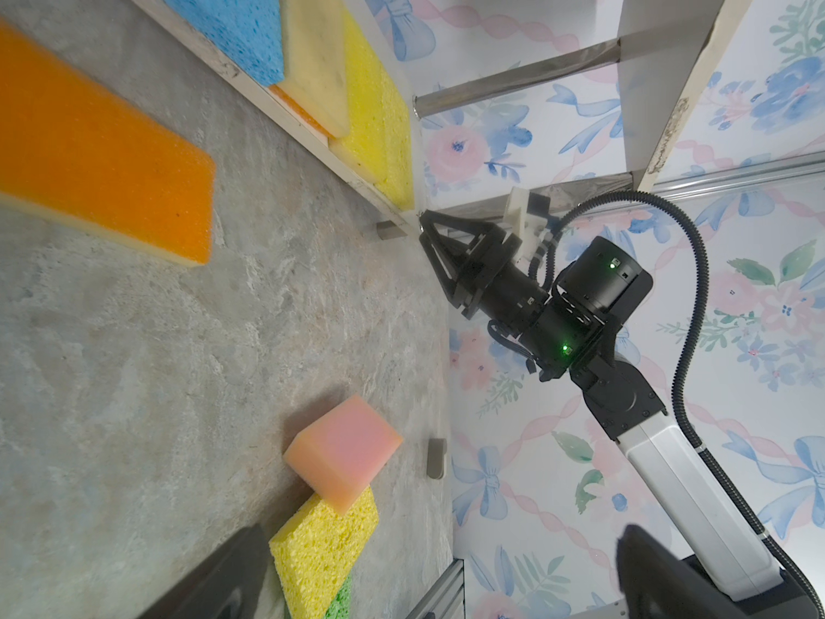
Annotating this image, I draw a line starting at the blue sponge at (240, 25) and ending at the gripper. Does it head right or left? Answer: right
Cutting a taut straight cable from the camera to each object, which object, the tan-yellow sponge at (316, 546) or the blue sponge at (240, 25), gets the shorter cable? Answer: the blue sponge
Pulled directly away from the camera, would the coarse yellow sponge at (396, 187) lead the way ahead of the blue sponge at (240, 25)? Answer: yes
